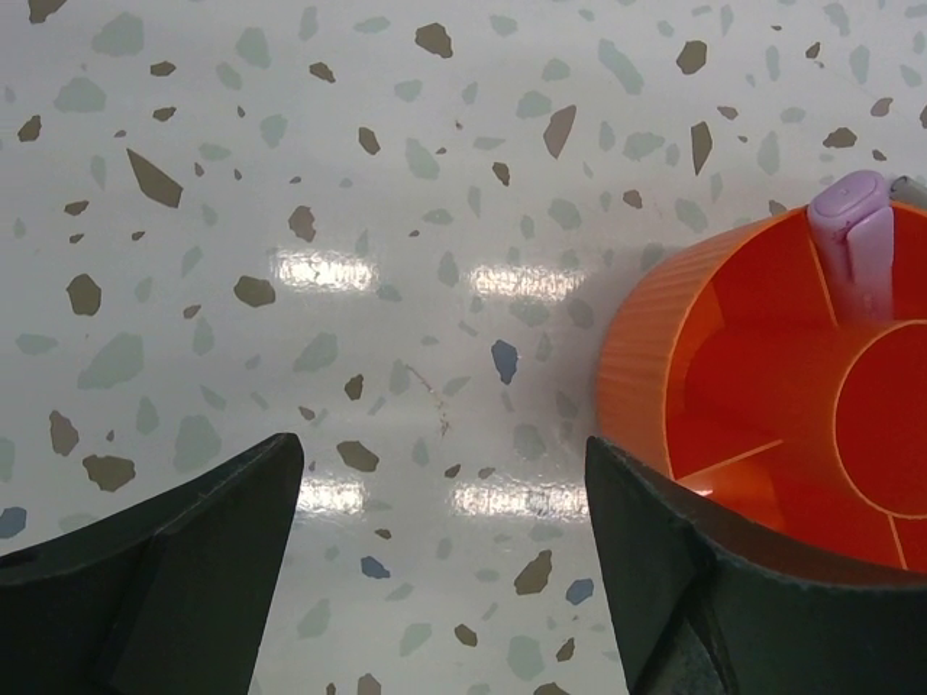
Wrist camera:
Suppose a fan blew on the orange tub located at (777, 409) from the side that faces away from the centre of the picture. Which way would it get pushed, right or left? left
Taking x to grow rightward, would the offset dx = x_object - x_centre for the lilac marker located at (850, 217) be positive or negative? positive
